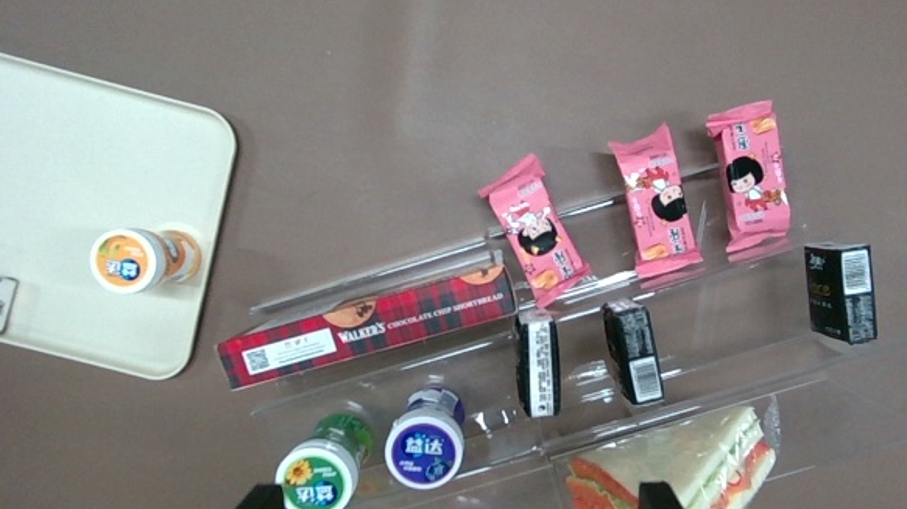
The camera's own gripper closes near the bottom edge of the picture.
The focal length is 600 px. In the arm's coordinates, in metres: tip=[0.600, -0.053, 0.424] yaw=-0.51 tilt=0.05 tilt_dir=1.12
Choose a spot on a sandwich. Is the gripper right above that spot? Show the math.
Sandwich: pixel (714, 456)
Spot straight below the gripper: (497, 317)
Offset right in the picture ≈ 0.143 m
Offset up in the picture ≈ -0.083 m
Picture right, in the arm's axes = (cos(yaw), sin(yaw)) = (cos(-0.51), sin(-0.51)) = (0.873, -0.488)
Picture up, in the arm's axes = (-sin(yaw), cos(yaw)) = (0.488, 0.873)
Move = offset right × picture right + offset up × picture up = 0.143 × (0.873, -0.488) + (-0.083) × (0.488, 0.873) = (0.084, -0.142) m
New position = tip + move = (0.600, -0.053) + (0.084, -0.142) = (0.684, -0.195) m
Length of the move = √(0.084² + (-0.142)²) = 0.165 m
Lined up (within 0.02 m)? 0.165 ≥ 0.02, so no
